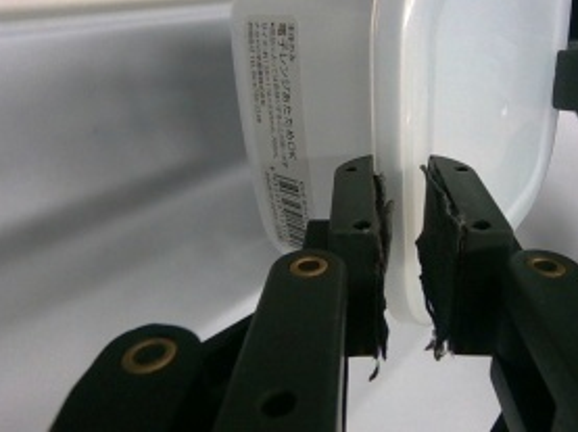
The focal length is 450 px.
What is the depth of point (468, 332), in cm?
8.0
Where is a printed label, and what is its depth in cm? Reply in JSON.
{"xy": [272, 30], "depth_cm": 13.3}
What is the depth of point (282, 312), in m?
0.06
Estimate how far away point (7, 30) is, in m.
0.17
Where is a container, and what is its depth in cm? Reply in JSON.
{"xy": [399, 26], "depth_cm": 9.5}
